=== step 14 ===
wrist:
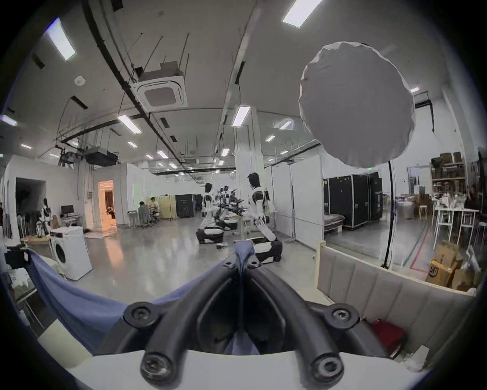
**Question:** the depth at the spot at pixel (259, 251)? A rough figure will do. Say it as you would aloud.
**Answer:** two hundred twenty centimetres

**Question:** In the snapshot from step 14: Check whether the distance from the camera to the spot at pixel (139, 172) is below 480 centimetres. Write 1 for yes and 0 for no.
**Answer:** 0

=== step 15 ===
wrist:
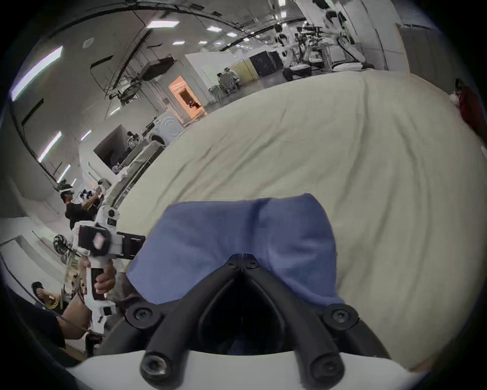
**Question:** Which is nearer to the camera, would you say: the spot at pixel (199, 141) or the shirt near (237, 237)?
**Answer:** the shirt near (237, 237)

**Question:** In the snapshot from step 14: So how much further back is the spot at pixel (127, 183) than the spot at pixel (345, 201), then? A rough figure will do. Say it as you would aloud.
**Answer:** one hundred ninety-eight centimetres

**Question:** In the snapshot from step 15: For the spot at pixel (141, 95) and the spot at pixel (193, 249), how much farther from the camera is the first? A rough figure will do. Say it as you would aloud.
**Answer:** five hundred two centimetres

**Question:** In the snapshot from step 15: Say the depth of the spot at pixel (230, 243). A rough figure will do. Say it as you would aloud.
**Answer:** fifteen centimetres

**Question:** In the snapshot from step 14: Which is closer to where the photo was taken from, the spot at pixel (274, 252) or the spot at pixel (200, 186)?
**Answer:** the spot at pixel (274, 252)

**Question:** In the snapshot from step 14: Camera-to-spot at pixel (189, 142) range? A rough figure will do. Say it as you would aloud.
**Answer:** eight hundred fifty-one centimetres

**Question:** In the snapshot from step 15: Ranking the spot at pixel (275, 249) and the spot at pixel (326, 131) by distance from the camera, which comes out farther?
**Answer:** the spot at pixel (326, 131)

